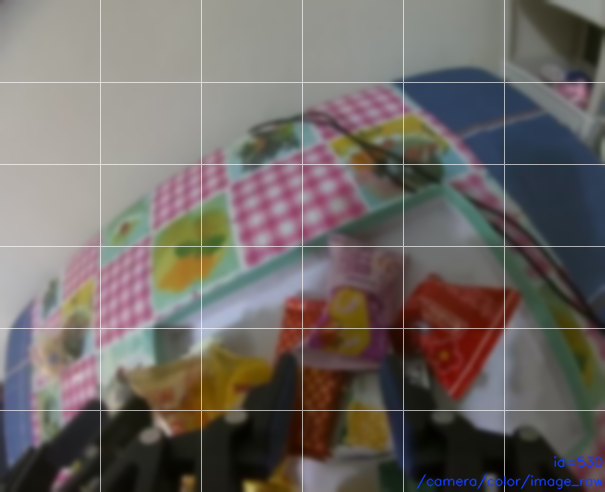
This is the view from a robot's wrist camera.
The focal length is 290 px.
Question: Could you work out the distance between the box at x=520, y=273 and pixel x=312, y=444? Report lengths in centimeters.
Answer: About 18.4cm apart.

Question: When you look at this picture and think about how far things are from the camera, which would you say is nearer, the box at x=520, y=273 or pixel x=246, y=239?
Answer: Should be the box at x=520, y=273.

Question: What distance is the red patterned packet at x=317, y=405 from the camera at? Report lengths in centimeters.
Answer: Roughly 17.3cm.

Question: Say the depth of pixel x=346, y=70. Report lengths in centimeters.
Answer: Pixel x=346, y=70 sits about 36.4cm away.

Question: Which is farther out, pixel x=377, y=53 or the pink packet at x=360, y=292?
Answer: The farther one is pixel x=377, y=53.

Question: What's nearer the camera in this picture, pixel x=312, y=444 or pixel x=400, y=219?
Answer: Pixel x=312, y=444.

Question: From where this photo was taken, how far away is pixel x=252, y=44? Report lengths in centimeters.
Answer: I'd say 31.3cm.

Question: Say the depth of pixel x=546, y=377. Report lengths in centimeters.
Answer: I'd say 13.4cm.

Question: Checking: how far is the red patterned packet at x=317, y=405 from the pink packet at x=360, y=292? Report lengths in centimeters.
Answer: Approximately 8.3cm.

